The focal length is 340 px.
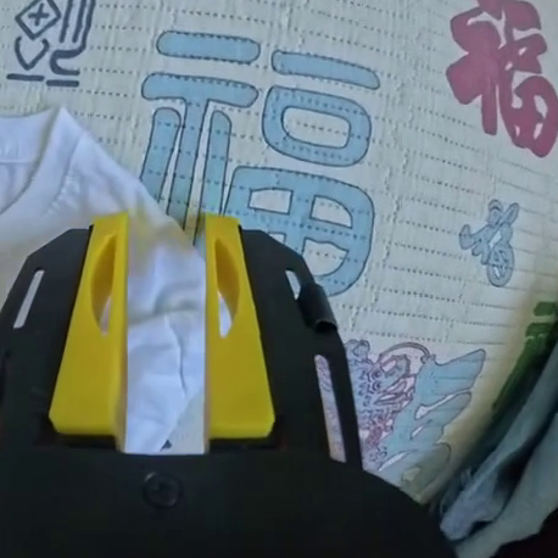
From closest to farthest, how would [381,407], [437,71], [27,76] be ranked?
[27,76] → [437,71] → [381,407]

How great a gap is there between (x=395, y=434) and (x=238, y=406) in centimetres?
22.4

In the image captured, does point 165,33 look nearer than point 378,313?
Yes

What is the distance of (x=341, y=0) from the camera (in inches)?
6.46

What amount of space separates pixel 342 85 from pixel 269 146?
0.057 meters

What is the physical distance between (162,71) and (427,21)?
0.174 meters

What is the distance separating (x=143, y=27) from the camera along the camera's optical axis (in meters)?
0.146

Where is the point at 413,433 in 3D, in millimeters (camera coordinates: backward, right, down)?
(-251, 109, 117)

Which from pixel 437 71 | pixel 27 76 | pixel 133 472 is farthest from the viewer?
pixel 437 71

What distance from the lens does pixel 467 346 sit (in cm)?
23.9

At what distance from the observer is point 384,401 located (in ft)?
0.771

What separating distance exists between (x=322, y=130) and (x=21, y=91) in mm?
180

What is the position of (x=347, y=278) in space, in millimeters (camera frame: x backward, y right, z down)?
(-205, 41, 0)

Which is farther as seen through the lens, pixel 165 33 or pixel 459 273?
pixel 459 273

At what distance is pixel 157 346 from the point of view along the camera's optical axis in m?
0.184

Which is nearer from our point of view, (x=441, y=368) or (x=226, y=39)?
(x=226, y=39)

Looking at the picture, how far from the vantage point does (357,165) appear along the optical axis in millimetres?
189

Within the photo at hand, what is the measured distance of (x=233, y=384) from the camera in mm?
71

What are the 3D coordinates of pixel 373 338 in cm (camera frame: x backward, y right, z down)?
(-21.9, 6.1, 3.7)

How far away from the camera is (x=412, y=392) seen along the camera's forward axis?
0.782 feet

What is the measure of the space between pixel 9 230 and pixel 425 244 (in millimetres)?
258

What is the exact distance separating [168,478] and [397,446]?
0.251 metres

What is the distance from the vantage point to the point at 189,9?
14.8 centimetres
